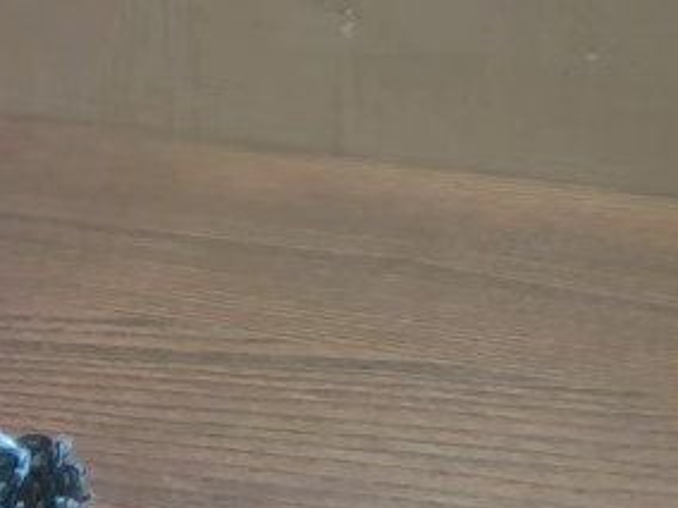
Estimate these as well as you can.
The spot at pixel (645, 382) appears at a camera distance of 0.39 metres.
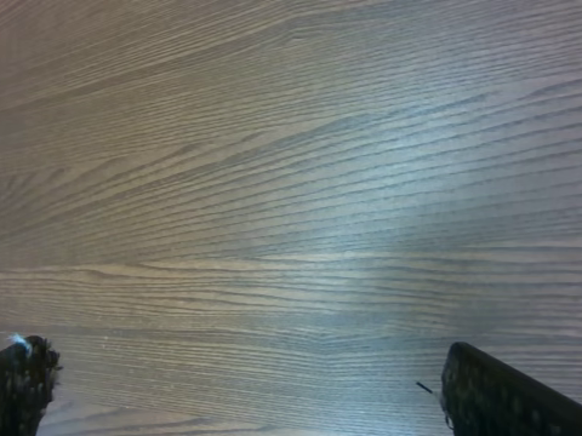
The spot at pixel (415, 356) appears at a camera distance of 0.34 metres.
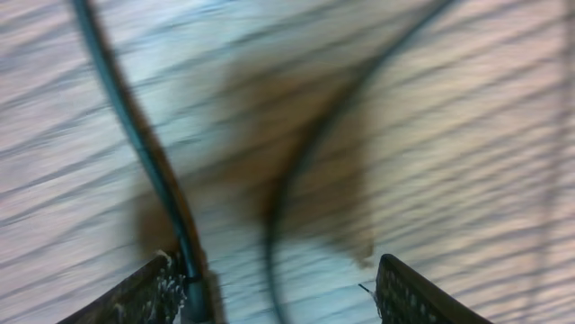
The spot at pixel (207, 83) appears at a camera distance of 0.09 metres.
